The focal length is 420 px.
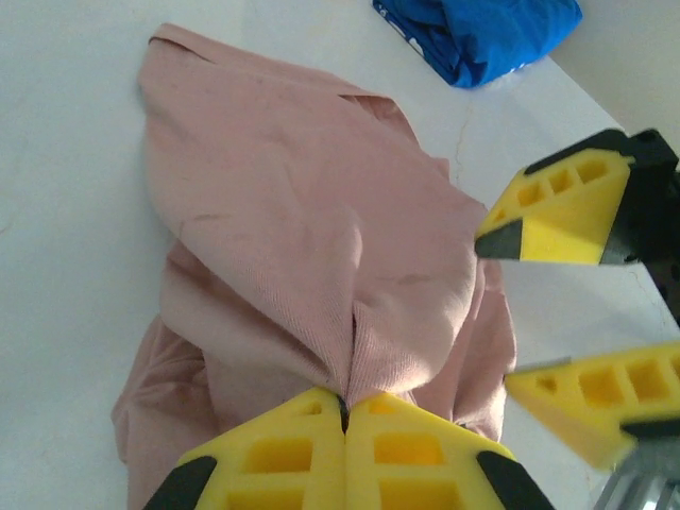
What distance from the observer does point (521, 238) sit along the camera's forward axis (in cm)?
17.9

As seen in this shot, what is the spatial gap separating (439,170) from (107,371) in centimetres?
31.9

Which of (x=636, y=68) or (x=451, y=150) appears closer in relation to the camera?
(x=451, y=150)

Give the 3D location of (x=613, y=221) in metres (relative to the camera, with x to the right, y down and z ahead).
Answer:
(0.113, -0.014, 0.172)

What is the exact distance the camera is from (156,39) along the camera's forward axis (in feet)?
1.230

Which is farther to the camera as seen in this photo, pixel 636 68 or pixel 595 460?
pixel 636 68

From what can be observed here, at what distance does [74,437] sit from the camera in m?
0.241

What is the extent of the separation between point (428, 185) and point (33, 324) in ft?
1.037

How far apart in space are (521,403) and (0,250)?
1.039 ft

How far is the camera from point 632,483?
0.332 metres

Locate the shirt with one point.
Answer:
(308, 233)

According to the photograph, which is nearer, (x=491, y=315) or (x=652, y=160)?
(x=652, y=160)

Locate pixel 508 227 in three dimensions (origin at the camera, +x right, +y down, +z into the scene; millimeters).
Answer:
(70, -11, 175)

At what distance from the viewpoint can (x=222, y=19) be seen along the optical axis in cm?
41.5

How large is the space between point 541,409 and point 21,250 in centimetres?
31.4

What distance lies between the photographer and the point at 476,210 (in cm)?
37.9

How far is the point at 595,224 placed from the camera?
0.172 metres

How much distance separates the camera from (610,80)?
585 mm
